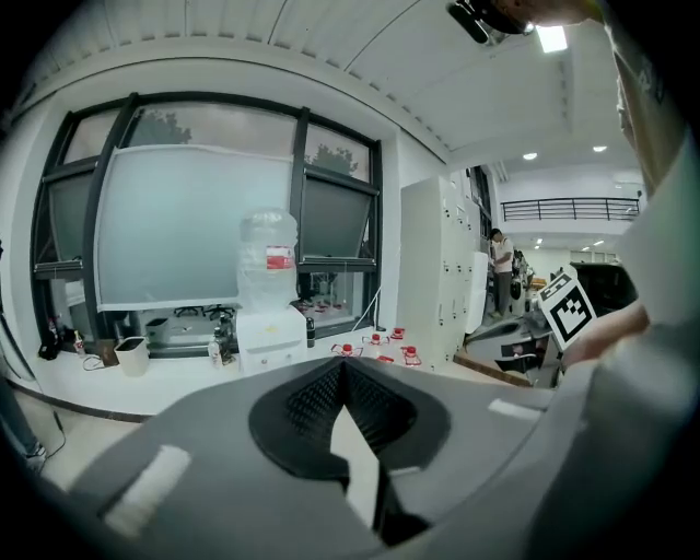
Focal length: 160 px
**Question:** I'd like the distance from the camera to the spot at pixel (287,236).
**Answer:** 0.69 m

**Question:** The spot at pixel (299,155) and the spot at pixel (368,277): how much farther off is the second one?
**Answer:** 0.71 m

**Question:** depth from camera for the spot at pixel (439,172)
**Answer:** 1.94 m

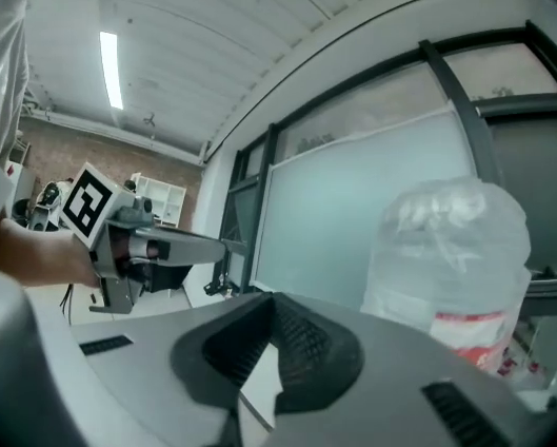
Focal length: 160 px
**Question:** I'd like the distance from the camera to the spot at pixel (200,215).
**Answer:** 2.41 m

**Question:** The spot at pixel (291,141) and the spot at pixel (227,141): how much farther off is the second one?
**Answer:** 0.68 m

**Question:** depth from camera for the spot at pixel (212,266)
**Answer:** 2.18 m

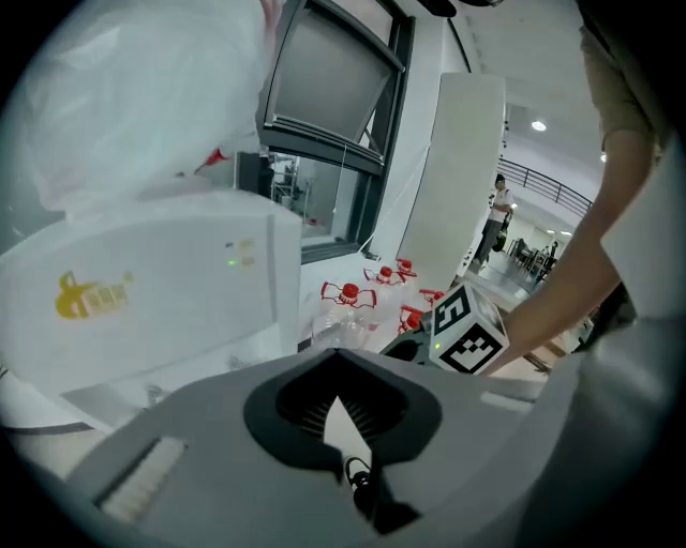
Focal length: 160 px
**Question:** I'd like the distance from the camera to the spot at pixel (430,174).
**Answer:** 0.83 m

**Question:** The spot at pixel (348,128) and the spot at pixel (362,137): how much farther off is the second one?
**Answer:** 0.15 m

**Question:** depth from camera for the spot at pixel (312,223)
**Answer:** 1.15 m

